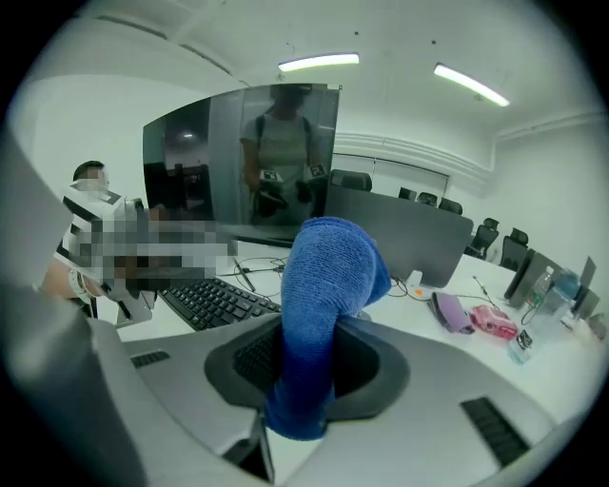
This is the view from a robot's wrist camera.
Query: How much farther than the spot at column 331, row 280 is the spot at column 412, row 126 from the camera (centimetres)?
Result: 187.4 centimeters
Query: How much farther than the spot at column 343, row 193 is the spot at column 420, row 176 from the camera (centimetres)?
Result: 213.0 centimeters
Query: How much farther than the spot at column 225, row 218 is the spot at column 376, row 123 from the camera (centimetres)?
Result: 187.6 centimeters
